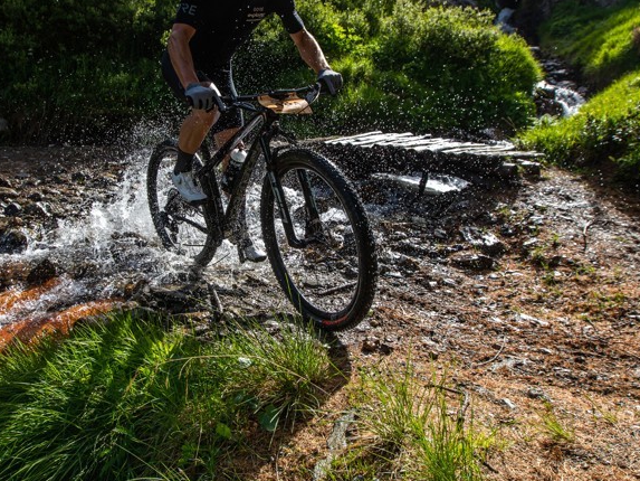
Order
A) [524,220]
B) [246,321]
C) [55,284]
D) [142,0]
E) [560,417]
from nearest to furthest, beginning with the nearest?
1. [560,417]
2. [246,321]
3. [55,284]
4. [524,220]
5. [142,0]

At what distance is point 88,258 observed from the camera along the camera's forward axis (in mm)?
5309

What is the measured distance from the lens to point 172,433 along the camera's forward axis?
8.40 feet

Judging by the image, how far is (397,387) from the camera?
269cm

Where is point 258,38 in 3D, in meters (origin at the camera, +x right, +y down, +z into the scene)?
(-1.27, -4.08, 9.39)

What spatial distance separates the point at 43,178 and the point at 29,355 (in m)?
4.70

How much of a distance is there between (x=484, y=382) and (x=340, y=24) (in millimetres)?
9813

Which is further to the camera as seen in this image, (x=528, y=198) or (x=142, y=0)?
(x=142, y=0)

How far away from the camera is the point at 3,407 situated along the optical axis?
9.19 ft

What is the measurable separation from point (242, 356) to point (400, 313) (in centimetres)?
185

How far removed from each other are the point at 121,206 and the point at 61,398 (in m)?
4.37

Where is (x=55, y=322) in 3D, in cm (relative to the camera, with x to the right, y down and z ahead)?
(-219, 67, 386)

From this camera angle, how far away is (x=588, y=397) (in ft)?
10.3

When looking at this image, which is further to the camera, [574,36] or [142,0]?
[574,36]

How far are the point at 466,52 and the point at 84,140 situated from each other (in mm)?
7942

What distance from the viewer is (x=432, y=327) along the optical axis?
4.17 meters

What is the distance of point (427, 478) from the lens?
7.15 ft

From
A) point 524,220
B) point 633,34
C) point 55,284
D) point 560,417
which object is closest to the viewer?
point 560,417

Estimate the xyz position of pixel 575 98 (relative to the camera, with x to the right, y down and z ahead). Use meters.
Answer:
(6.05, -3.44, 12.06)

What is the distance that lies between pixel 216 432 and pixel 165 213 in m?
3.26

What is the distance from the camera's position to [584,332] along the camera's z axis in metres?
4.09

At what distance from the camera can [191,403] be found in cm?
268

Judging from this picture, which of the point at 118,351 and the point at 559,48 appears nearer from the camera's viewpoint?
the point at 118,351
